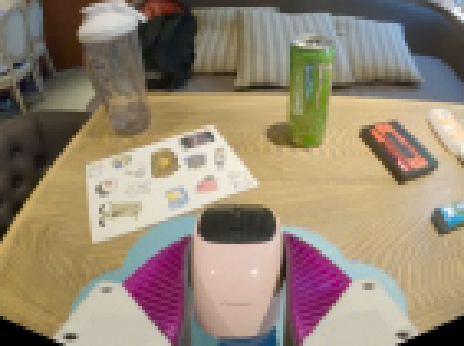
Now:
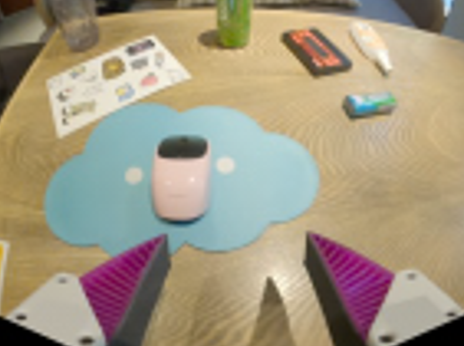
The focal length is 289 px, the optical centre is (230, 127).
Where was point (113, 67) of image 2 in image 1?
[164, 162]
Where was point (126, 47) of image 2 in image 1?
[181, 138]
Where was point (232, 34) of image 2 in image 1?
[307, 132]
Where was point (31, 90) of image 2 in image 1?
[66, 173]
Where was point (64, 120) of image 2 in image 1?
[101, 220]
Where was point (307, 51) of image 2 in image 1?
[391, 151]
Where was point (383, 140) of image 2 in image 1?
out of view
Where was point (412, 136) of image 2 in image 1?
out of view
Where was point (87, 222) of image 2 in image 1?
out of view
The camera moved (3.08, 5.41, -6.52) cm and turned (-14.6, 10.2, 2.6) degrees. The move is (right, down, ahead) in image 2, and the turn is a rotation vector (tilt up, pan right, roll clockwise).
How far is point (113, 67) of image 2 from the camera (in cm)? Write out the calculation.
Same point in image 1: (164, 162)
Lens distortion: too large to triangulate
Depth ≈ 44.2 cm
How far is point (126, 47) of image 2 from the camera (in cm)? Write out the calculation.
Same point in image 1: (181, 138)
Lens distortion: too large to triangulate
Depth ≈ 48.2 cm
